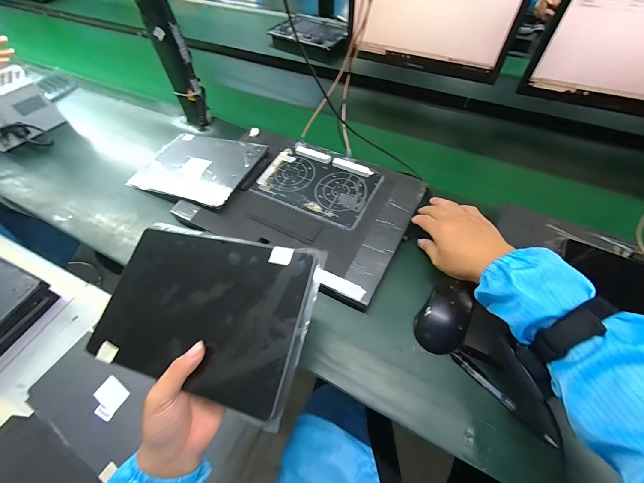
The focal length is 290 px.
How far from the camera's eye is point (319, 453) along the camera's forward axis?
19.05 inches

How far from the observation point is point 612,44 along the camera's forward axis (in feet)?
1.667

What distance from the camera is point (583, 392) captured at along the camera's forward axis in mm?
250

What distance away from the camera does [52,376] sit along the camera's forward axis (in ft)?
1.592

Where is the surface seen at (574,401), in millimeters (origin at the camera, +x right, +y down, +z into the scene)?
(221, 139, 256)

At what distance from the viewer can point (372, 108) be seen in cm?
79.1

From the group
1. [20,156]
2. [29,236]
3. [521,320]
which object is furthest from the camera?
[29,236]

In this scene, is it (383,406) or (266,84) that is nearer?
(383,406)

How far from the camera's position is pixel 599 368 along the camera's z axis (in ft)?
0.805

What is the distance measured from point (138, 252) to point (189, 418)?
0.708ft

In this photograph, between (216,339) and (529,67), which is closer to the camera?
(216,339)

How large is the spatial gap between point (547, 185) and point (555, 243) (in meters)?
0.243

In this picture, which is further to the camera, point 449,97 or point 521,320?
point 449,97

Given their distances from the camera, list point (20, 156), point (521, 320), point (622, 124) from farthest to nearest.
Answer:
1. point (20, 156)
2. point (622, 124)
3. point (521, 320)

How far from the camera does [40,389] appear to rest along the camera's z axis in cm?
47.8

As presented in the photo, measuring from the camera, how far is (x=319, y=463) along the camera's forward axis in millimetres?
474

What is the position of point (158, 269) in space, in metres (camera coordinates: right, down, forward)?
(-0.203, 0.034, 0.364)

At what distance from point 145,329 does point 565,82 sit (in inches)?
33.32

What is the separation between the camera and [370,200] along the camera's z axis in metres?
0.508

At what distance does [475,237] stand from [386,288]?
15.2 cm

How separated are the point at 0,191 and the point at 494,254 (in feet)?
3.060

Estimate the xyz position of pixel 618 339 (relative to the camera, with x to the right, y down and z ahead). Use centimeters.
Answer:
(24.6, 8.2, 24.4)

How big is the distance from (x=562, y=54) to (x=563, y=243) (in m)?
0.388
